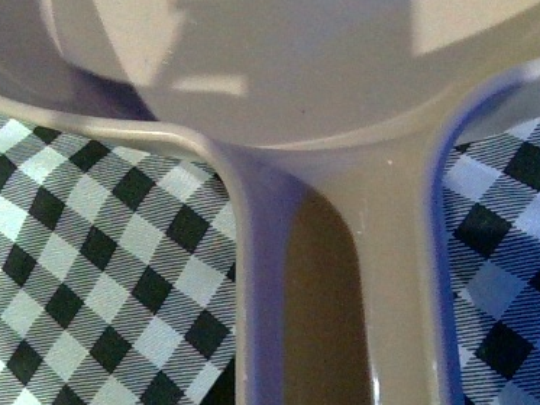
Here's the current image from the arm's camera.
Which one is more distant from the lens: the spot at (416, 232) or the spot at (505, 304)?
The spot at (505, 304)
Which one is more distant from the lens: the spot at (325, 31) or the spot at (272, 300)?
The spot at (325, 31)
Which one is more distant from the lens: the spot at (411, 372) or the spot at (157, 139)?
The spot at (157, 139)
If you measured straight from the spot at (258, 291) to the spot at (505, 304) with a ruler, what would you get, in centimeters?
7.9 centimetres
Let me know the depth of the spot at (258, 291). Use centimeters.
7.7 centimetres
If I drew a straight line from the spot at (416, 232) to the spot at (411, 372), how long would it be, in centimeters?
1.8 centimetres
